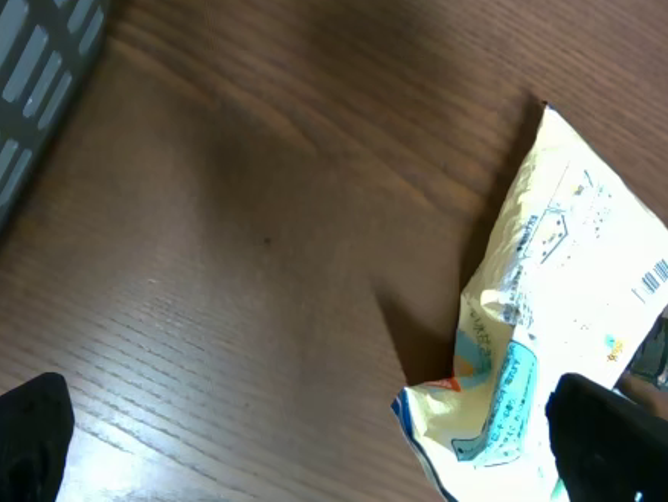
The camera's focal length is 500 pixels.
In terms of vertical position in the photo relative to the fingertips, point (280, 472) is further down.
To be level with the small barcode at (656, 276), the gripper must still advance 156 mm.
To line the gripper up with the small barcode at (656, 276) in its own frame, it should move 189 mm to the right and 68 mm down.
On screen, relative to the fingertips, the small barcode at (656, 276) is higher.
